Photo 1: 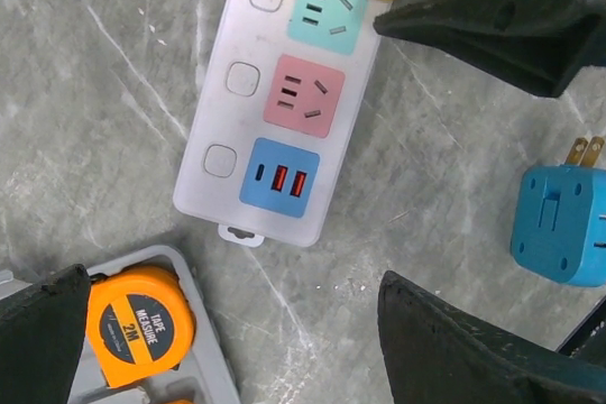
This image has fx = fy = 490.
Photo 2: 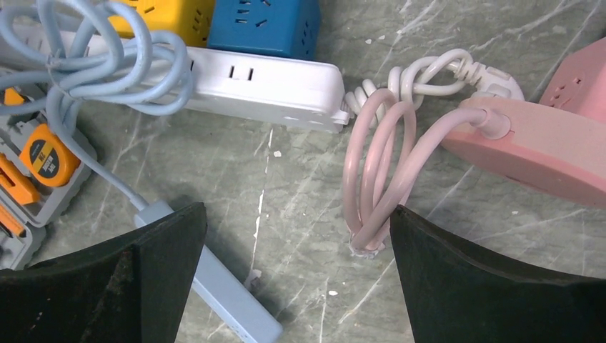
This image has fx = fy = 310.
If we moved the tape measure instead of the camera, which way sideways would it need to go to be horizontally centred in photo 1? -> right
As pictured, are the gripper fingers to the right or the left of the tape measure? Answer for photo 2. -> right
